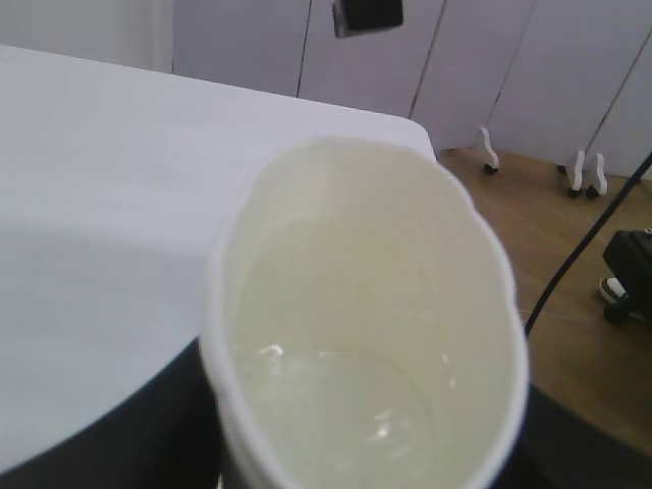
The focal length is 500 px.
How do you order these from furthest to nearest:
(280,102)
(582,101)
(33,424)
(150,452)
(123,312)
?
(582,101) → (280,102) → (123,312) → (33,424) → (150,452)

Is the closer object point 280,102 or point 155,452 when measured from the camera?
point 155,452

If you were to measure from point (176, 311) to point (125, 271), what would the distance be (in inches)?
1.63

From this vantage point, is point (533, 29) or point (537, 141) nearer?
point (533, 29)

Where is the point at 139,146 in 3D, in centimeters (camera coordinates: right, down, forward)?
(-14.2, -6.2, 38.2)

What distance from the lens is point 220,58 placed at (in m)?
1.442

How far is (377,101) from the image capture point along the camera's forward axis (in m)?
1.607

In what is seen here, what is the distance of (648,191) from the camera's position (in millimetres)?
1958

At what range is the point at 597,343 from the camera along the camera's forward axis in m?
1.253

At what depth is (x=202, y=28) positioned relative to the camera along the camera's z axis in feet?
4.591

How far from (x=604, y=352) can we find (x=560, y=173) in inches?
36.69

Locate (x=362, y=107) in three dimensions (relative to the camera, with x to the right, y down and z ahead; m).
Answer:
(0.115, -0.385, 1.604)

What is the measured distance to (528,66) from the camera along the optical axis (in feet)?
5.612

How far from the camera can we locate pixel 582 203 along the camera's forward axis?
1819 mm

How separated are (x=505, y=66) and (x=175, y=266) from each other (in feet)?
5.457

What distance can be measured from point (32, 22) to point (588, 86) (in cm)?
170.7

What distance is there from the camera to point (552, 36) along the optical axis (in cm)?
164.9

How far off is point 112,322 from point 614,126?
6.781 feet

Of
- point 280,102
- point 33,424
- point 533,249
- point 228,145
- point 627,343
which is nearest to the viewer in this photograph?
point 33,424

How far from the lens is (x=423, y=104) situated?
170.5cm

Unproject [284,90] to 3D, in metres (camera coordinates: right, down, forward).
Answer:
(-0.124, -0.414, 1.507)

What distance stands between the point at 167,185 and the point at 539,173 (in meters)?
1.844
